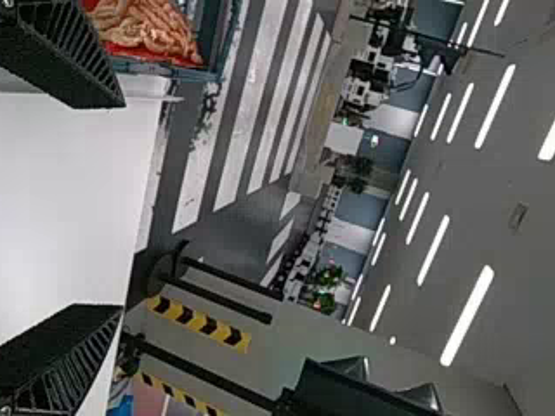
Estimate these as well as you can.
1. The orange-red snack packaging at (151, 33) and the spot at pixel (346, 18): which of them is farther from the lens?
My answer is the spot at pixel (346, 18).
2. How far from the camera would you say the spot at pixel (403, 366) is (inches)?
Approximately 112.0 inches.
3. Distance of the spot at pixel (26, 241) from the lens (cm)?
Maybe 46.7 centimetres.
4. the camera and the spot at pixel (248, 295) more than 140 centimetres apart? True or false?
True
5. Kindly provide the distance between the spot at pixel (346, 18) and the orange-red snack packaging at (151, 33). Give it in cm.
Estimated: 637.3 centimetres.
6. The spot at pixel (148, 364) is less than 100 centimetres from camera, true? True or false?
False
